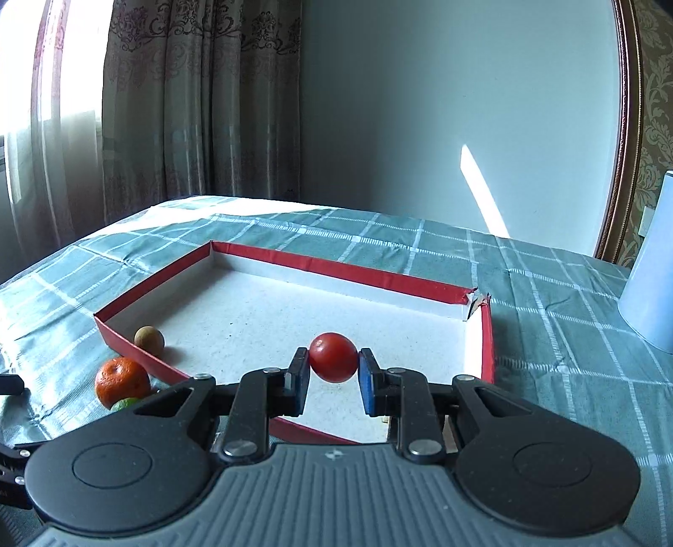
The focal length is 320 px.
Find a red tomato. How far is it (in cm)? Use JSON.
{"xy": [332, 354], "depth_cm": 12.9}
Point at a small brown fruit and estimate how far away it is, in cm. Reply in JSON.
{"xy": [148, 338], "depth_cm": 22.7}
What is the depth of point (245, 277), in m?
0.36
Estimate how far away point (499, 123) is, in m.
0.83
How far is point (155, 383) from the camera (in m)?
0.22
